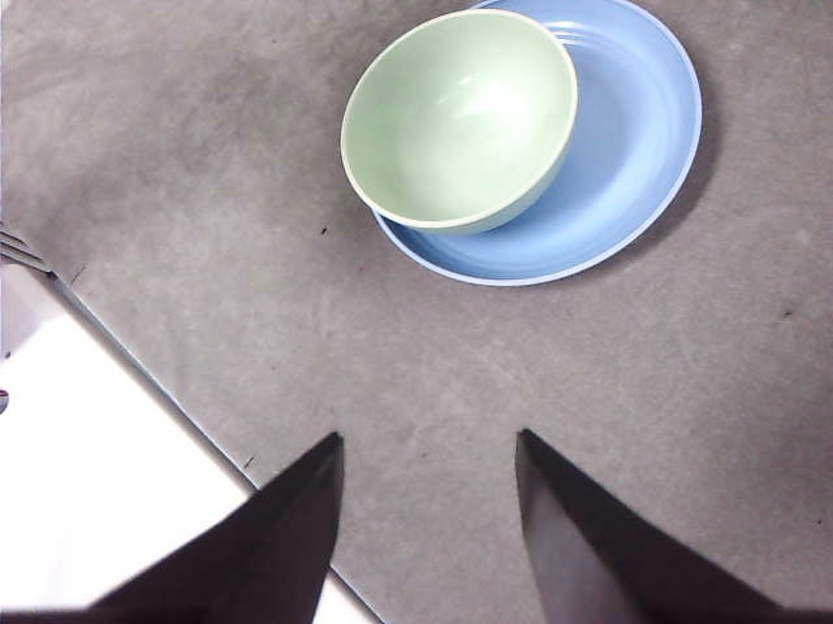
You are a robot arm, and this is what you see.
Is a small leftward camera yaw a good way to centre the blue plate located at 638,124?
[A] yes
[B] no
B
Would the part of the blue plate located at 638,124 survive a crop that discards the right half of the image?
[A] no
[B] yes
A
